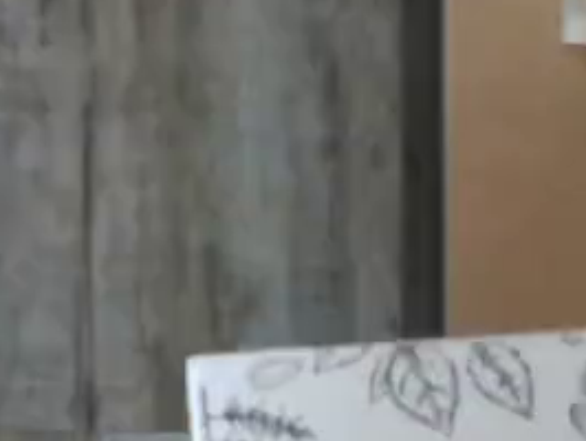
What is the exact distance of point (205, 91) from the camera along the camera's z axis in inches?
17.67

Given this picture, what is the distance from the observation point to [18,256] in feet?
1.409

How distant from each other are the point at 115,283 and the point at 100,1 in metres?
0.098

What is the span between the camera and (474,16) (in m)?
0.381

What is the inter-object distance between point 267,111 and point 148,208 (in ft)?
0.170

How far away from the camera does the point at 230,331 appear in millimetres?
428

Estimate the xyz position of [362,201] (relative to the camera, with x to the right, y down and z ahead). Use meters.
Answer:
(0.023, -0.006, 0.442)

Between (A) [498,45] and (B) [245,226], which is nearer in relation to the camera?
(A) [498,45]

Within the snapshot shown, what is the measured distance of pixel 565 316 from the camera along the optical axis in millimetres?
361

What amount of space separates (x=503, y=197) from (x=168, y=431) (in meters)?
0.131

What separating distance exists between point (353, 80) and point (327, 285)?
0.071m

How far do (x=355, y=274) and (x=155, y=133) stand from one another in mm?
82

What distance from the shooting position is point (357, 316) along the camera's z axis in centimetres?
43.2

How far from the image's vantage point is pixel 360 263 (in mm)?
437

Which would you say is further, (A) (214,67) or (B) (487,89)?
(A) (214,67)

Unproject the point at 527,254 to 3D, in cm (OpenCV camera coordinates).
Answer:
(6.3, 0.9, 36.4)

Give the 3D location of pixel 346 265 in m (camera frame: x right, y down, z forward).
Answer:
(0.018, 0.015, 0.437)

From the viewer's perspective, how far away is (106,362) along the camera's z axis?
423mm

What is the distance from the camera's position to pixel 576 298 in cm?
36.2

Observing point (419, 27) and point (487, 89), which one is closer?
point (487, 89)

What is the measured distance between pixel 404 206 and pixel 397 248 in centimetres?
1.4
